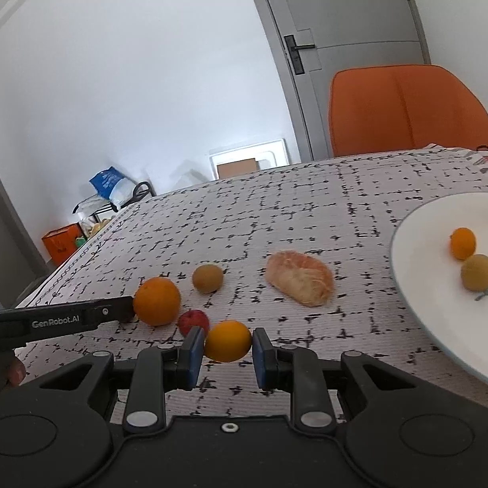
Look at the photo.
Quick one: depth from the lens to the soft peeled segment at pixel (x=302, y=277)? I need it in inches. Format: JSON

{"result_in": 8.7}

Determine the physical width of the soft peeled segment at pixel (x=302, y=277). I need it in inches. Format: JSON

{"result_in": 1.4}

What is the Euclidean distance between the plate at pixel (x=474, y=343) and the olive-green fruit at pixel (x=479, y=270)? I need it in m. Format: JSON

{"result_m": 0.053}

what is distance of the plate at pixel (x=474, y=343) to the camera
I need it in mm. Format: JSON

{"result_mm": 128}

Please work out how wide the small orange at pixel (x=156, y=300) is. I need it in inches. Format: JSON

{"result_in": 1.6}

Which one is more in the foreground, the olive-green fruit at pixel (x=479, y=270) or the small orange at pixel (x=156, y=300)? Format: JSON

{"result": "olive-green fruit"}

